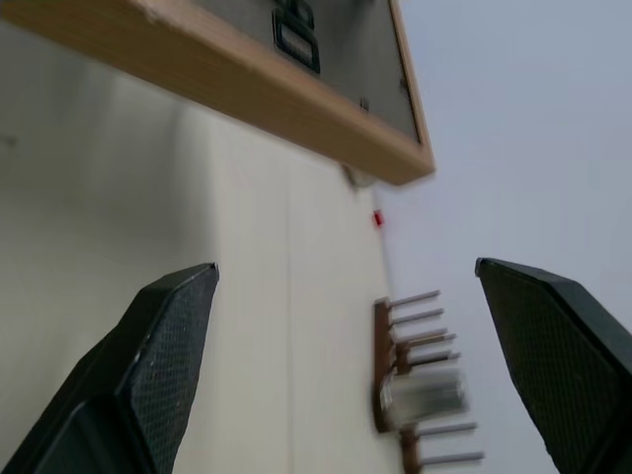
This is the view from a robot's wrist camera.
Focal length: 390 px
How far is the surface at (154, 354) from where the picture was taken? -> 6.4 cm.
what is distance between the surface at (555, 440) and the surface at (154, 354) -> 7.4 cm.
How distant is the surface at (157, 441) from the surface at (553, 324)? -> 7.3 cm.
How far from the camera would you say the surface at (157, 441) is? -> 6.5 cm.
